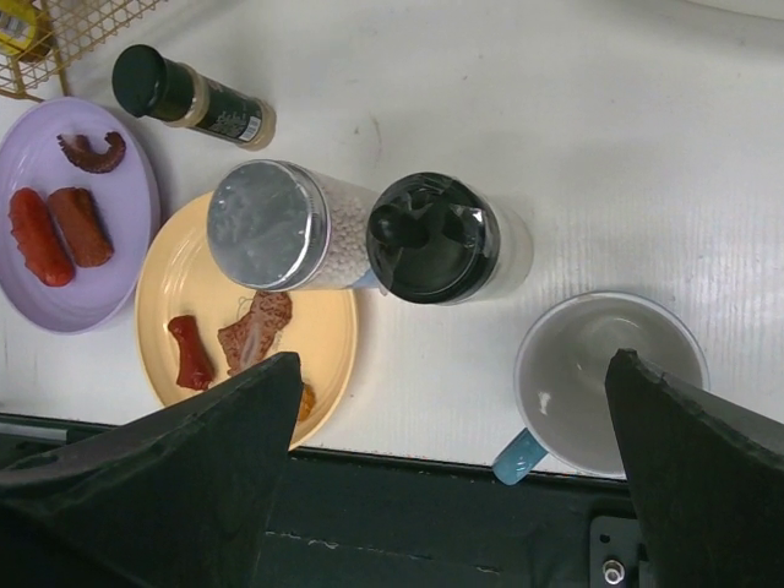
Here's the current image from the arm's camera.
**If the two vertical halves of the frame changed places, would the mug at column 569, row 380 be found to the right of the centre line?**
No.

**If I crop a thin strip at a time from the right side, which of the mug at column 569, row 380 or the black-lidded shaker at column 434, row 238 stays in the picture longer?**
The black-lidded shaker.

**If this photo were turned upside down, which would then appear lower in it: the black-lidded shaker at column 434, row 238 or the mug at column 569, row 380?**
The black-lidded shaker.

